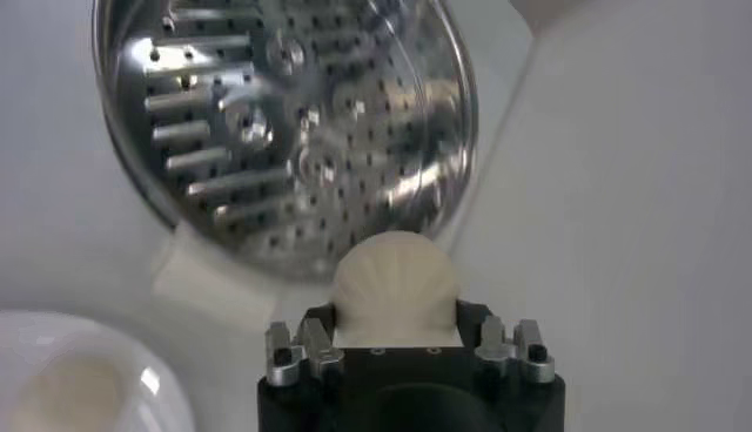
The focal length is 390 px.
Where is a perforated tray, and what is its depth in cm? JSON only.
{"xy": [282, 119], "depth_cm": 34.2}
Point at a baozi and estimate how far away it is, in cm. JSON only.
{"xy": [395, 281], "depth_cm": 22.5}
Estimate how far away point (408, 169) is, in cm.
39.1
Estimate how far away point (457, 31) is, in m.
0.362
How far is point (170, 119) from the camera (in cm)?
29.4
